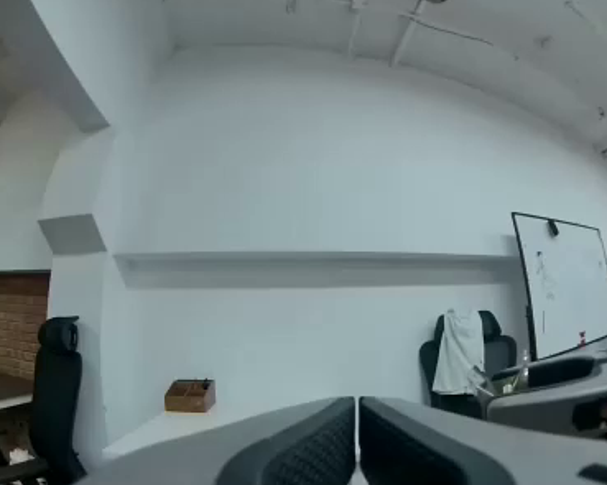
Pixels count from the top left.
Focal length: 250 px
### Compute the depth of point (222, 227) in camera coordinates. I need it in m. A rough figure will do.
1.2 metres

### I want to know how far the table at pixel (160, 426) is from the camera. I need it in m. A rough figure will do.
0.8 metres

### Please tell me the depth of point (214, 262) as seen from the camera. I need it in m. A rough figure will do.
1.3 metres

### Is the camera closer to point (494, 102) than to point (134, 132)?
no

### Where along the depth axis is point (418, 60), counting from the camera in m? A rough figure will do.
1.6 metres

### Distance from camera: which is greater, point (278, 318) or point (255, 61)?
point (255, 61)

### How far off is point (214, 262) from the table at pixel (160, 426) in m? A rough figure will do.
0.8 metres

